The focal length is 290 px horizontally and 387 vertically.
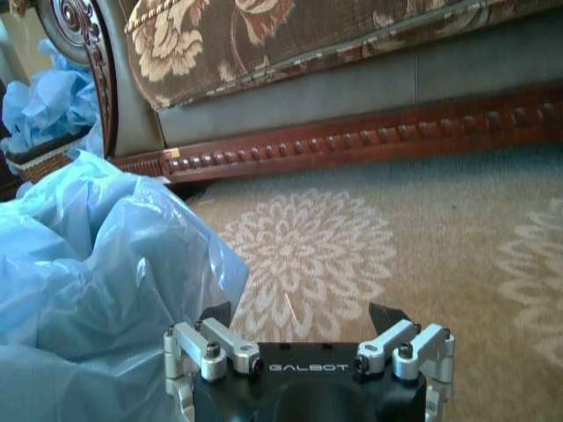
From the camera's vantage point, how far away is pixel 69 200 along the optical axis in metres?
0.291

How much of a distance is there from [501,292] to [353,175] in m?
0.441

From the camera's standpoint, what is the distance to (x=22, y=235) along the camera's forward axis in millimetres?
265

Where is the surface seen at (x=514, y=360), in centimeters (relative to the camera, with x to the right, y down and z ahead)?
(28.0, 13.1, 34.7)

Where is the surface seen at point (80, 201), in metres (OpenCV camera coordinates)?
(-0.208, -0.011, 0.291)

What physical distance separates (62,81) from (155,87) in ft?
2.742

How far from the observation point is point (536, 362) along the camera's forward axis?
338 mm

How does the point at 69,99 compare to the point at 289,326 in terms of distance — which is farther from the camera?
the point at 69,99

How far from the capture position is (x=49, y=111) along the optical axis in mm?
1182

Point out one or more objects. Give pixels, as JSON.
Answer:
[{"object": "bag", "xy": [98, 263]}]

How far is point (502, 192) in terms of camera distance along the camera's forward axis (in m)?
0.580

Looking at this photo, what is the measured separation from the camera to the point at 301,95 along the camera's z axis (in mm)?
650

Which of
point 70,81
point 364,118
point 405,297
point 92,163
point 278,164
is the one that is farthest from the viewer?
point 70,81

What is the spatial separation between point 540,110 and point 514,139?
49 millimetres

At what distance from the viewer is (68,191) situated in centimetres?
29.4

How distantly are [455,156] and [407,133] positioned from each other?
21.9 cm

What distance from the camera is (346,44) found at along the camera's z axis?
50.6 centimetres

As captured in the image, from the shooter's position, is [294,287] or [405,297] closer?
[405,297]
